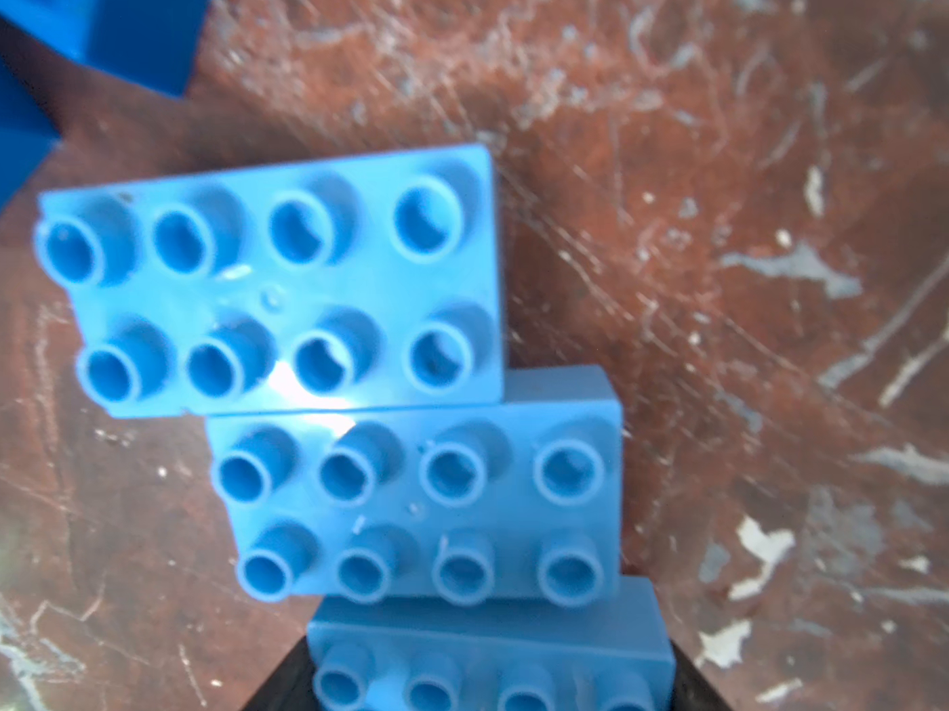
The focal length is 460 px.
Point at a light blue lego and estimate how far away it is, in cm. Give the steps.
Pixel: (295, 286)
Endpoints: (72, 304), (500, 272)
Size in pixels = sqrt((500 - 72)**2 + (304 - 272)**2) = 429 px
Real size ~ 6.4 cm
Depth = focal length * real size / size in pixels = 460 * 6.4 / 429 = 6.9 cm
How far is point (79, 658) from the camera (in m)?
0.12
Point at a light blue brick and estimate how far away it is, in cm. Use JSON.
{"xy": [463, 504], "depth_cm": 6.6}
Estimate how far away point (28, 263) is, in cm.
8.8
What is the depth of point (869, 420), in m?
0.08
